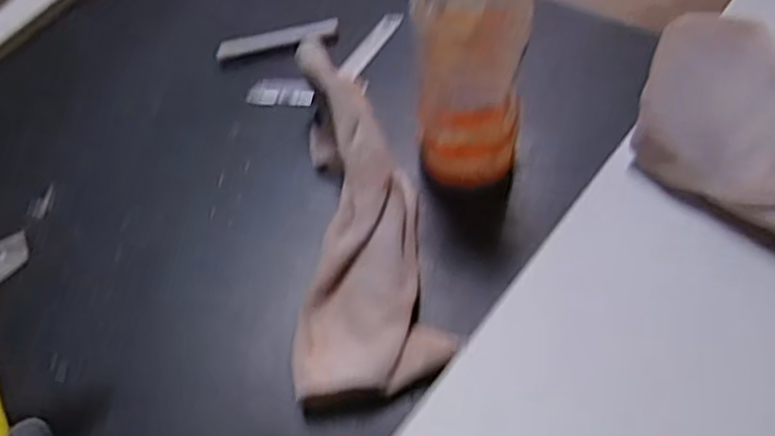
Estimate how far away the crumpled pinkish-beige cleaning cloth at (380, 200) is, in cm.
52.2
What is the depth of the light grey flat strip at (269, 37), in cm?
64.2
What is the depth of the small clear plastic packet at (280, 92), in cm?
62.6
